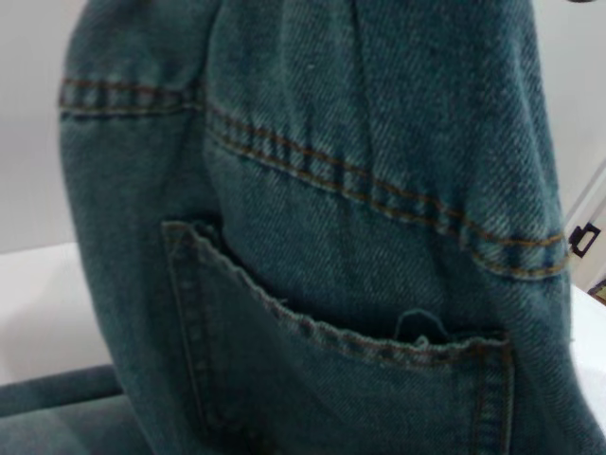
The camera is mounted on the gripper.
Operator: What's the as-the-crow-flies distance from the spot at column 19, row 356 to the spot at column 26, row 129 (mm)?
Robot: 114 millimeters
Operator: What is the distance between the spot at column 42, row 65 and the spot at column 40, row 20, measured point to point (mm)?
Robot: 23 millimeters
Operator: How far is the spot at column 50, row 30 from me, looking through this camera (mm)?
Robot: 274 millimeters
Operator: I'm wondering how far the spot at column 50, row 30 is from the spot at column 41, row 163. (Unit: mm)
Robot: 74 millimeters
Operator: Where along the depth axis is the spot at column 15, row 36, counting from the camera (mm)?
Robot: 266 millimeters
